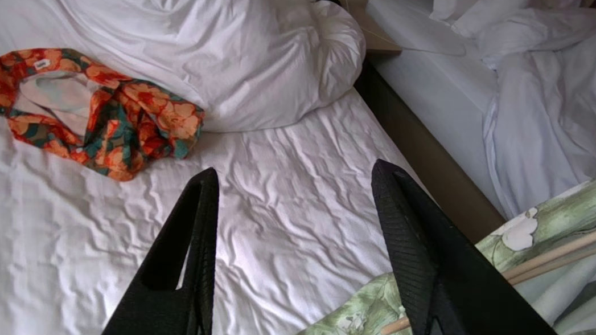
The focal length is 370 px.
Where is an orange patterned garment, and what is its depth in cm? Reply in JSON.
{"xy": [96, 115], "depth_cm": 71.8}
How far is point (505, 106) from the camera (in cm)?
132.4
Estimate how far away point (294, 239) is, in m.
0.766
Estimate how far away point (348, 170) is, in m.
0.938
